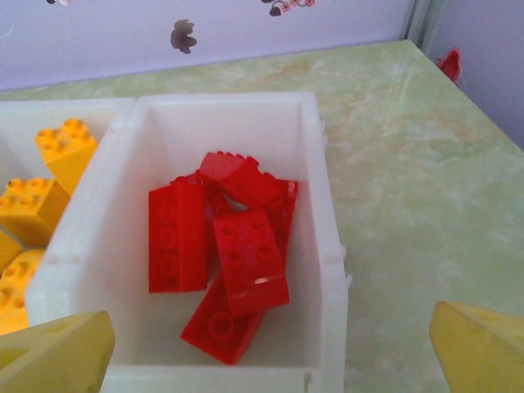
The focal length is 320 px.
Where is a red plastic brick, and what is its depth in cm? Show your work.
Pixel: (177, 221)
Opposite edges: (178, 182), (178, 291)
Span in pixels = 291 - 182 = 109 px
Physical span ≈ 6.2 cm
Depth = focal length * physical span / span in pixels = 320 * 6.2 / 109 = 18.2 cm
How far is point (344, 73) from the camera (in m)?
0.372
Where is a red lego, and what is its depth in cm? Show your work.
Pixel: (223, 335)
Opposite edges: (200, 305), (252, 337)
Span in pixels = sqrt((252 - 200)^2 + (337 - 305)^2) = 61 px
Physical span ≈ 3.3 cm
Depth = focal length * physical span / span in pixels = 320 * 3.3 / 61 = 17.3 cm
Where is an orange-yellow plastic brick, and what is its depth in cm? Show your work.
Pixel: (33, 204)
Opposite edges: (16, 235), (44, 180)
Span in pixels = sqrt((44 - 16)^2 + (235 - 180)^2) = 62 px
Physical span ≈ 4.4 cm
Depth = focal length * physical span / span in pixels = 320 * 4.4 / 62 = 22.7 cm
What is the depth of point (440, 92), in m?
0.340
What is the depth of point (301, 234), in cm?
19.3
